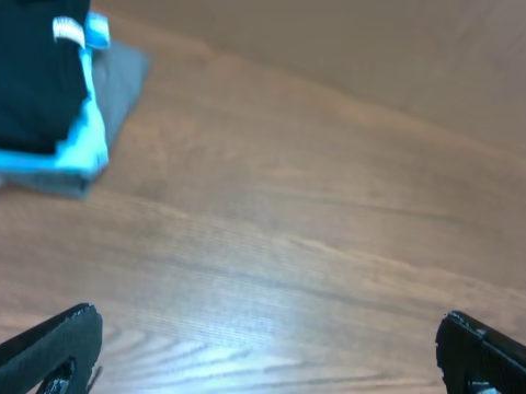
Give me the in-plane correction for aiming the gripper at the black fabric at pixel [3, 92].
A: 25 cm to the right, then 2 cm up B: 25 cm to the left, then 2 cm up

B

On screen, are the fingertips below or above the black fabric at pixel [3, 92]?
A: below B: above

A

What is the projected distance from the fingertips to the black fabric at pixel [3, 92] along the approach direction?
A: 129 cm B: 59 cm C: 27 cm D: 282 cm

C

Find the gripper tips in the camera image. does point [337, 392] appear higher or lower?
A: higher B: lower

B

